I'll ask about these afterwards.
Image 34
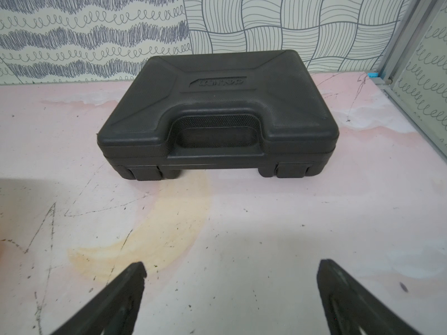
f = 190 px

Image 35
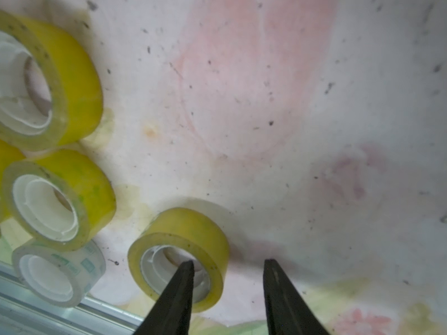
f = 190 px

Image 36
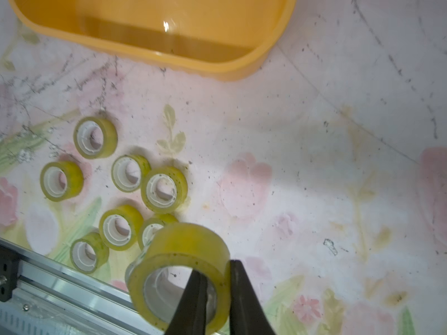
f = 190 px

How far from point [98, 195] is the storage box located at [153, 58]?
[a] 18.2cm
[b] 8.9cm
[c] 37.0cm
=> [a] 18.2cm
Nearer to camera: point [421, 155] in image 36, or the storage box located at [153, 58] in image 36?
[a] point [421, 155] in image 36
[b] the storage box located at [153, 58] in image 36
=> [b] the storage box located at [153, 58] in image 36
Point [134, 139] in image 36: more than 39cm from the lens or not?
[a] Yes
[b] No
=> [b] No
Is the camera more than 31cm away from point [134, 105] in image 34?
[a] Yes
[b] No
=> [b] No
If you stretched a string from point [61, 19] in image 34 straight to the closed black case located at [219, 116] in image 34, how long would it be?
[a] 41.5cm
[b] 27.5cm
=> [a] 41.5cm
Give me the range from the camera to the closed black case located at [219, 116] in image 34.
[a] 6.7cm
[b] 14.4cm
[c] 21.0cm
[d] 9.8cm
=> [c] 21.0cm
